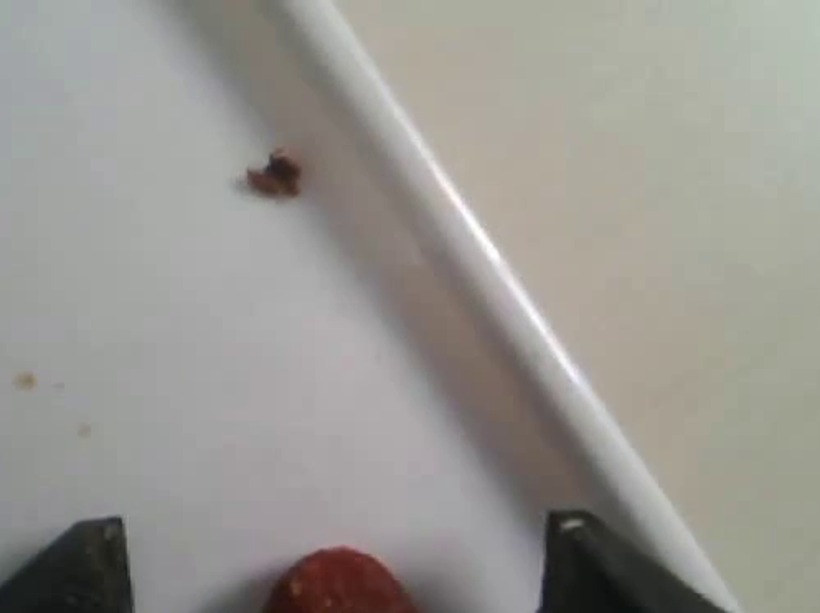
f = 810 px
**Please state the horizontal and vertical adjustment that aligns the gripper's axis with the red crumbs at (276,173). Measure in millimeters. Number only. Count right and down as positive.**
-9, -54

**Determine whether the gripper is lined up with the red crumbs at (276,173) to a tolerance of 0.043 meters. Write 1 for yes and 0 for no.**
0

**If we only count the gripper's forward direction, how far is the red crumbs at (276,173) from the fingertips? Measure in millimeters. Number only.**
31

